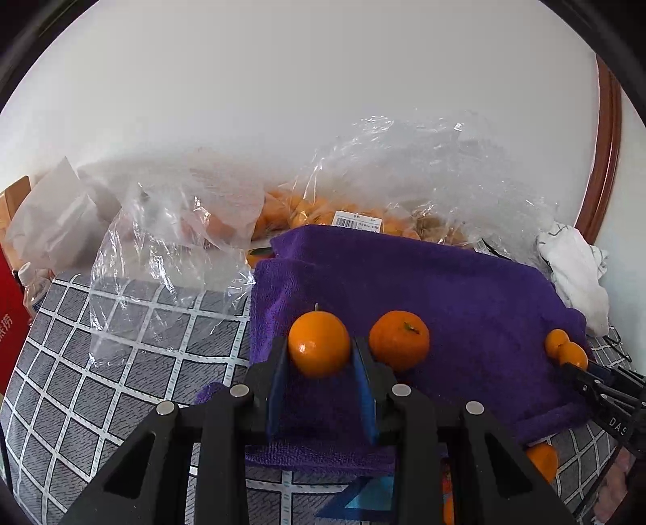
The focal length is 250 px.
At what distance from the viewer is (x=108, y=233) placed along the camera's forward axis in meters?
0.180

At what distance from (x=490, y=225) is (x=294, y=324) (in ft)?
1.104

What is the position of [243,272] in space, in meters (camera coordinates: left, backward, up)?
(0.056, -0.179, 0.006)

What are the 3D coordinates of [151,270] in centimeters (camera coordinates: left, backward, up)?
(15.5, -19.2, 0.9)

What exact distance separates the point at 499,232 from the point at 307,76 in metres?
0.358

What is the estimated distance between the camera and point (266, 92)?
27.6cm

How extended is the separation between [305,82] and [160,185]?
0.240m

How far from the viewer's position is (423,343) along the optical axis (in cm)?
14.9

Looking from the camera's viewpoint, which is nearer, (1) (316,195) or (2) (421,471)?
(2) (421,471)

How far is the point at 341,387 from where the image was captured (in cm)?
12.3

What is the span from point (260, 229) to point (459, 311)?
0.799 feet

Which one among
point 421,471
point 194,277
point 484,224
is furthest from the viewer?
point 484,224

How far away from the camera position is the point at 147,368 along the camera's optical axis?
0.465ft

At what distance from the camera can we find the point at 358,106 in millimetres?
291

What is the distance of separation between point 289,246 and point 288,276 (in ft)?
0.173

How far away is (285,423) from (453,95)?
0.451m

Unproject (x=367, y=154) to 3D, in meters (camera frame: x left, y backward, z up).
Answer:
(-0.064, -0.293, 0.167)

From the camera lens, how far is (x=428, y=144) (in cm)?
28.2

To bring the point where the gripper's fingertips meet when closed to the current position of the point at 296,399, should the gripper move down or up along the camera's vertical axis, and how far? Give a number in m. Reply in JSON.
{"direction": "down", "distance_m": 0.023}

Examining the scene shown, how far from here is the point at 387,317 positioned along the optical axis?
6.36 inches

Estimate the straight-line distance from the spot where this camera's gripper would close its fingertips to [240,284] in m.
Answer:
0.079

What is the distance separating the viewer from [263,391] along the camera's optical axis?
0.076 metres

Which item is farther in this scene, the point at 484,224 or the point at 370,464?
the point at 484,224

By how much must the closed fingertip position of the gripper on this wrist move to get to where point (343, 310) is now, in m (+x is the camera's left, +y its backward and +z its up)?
(-0.021, -0.073, 0.010)

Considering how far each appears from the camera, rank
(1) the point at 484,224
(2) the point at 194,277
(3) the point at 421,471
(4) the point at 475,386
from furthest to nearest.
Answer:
(1) the point at 484,224 → (2) the point at 194,277 → (4) the point at 475,386 → (3) the point at 421,471

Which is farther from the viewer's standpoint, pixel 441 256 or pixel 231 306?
pixel 441 256

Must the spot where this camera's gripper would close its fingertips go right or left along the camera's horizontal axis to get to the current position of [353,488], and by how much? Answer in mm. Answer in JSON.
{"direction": "right", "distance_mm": 19}
